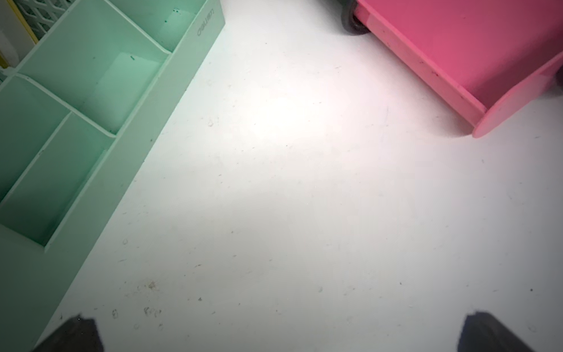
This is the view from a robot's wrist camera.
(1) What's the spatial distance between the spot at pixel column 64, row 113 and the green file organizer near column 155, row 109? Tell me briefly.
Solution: roughly 65 mm
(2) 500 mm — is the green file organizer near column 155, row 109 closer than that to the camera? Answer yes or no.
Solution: yes
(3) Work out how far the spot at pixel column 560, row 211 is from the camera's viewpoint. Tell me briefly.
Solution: Approximately 273 mm.
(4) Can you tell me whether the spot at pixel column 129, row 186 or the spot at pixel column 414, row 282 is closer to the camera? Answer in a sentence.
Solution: The closer one is the spot at pixel column 414, row 282.
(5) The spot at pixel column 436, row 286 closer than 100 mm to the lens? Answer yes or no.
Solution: no
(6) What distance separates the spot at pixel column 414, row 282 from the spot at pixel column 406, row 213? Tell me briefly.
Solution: 44 mm
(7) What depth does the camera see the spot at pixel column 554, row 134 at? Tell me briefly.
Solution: 294 mm from the camera.
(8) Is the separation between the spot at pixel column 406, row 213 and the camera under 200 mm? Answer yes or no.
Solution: no
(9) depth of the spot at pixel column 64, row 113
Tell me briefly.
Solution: 264 mm from the camera.
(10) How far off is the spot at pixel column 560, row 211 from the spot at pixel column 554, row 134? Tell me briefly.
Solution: Close to 59 mm.
